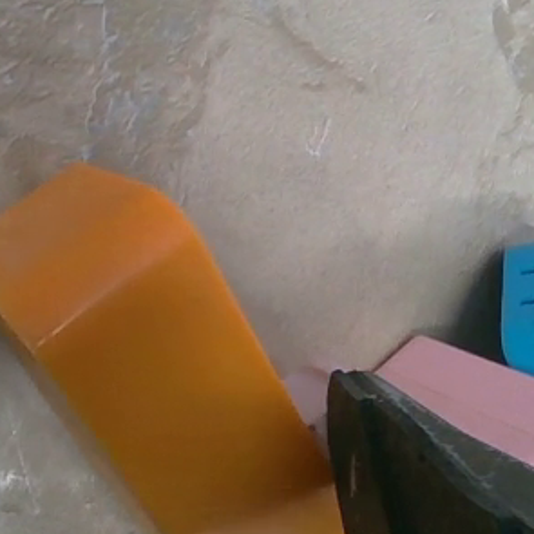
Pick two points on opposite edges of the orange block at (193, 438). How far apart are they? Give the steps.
True span ≈ 3.1 cm
Edge pixels: (127, 488), (275, 378)
Apparent span = √((275 − 127)² + (488 − 378)²) = 184 px
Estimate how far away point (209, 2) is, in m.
0.165
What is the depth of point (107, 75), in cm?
15.7
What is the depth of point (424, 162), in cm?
20.6
